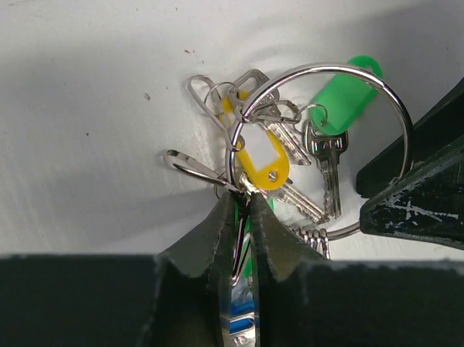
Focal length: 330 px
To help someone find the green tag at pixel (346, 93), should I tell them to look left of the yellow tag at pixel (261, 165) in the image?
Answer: no
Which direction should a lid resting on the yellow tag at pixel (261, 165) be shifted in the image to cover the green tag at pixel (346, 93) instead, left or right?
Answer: right
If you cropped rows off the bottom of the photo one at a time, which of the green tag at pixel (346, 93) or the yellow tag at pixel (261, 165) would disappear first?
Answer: the yellow tag
